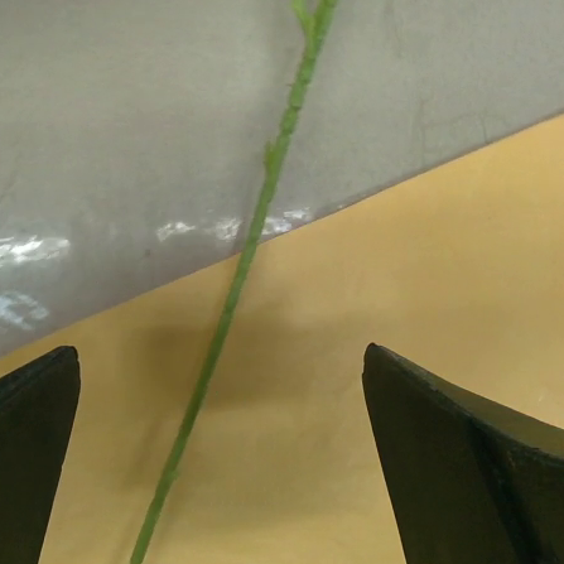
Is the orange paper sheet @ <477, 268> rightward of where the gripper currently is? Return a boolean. true
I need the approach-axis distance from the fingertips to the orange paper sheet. 6.1 centimeters
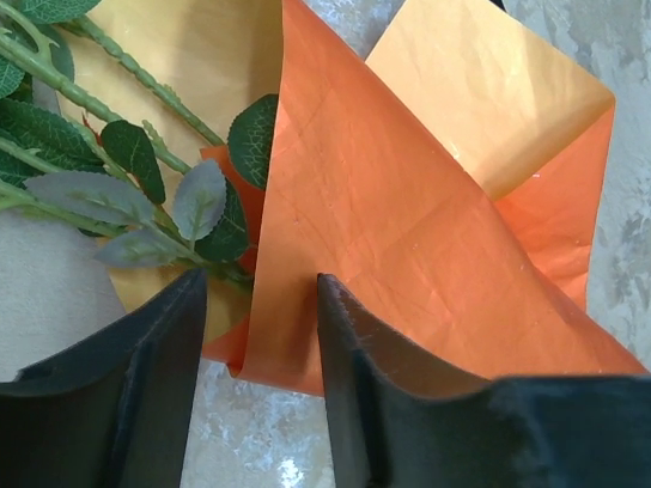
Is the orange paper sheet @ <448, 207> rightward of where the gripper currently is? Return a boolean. true
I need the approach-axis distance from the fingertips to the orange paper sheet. 3.8 centimeters
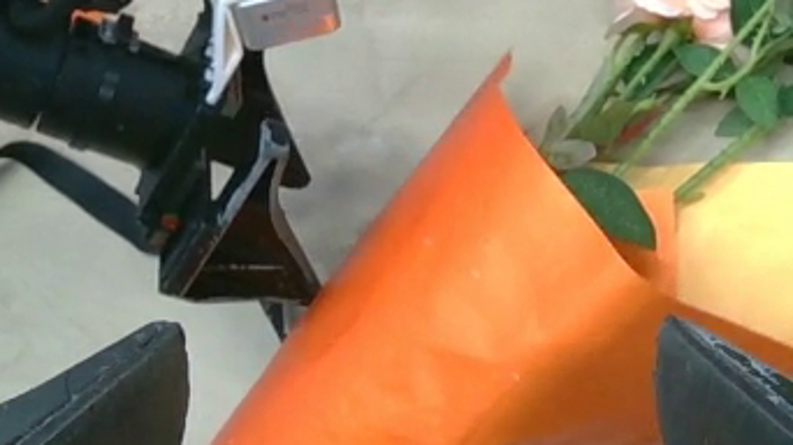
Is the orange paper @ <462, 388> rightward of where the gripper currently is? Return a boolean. true
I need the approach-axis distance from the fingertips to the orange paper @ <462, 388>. 8.2 centimeters
